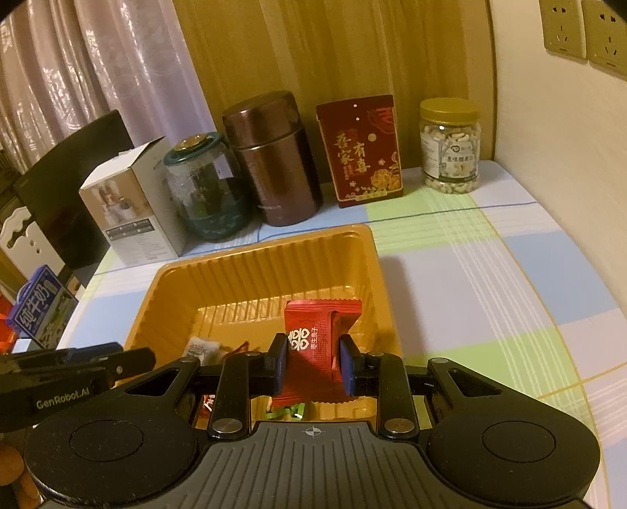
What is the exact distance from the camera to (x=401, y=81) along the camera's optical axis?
388 millimetres

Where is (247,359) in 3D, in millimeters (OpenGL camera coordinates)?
(-22, -29, -92)

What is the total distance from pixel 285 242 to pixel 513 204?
355mm

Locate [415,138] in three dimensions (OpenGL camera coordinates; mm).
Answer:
(179, 235, -457)

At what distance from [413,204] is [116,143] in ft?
2.706

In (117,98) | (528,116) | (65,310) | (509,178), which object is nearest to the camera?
(528,116)

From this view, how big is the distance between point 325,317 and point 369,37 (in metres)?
0.436

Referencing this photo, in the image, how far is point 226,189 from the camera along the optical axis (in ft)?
1.380

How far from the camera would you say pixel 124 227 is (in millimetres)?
413

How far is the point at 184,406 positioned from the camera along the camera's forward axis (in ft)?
0.221

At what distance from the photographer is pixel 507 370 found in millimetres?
217

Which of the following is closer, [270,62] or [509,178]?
[270,62]

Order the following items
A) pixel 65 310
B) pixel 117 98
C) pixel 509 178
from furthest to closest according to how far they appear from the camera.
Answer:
pixel 117 98, pixel 65 310, pixel 509 178

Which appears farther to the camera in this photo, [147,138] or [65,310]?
[147,138]

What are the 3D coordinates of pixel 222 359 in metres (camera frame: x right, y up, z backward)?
(-0.096, -0.093, -0.290)

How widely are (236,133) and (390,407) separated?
39.8cm

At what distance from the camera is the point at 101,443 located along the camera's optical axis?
41 mm

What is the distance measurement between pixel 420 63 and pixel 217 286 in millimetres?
460

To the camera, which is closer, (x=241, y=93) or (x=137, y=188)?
(x=137, y=188)

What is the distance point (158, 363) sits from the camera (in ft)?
0.941

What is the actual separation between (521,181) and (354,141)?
31.4cm

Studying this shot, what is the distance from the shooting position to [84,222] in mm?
621

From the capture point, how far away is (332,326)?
138 mm
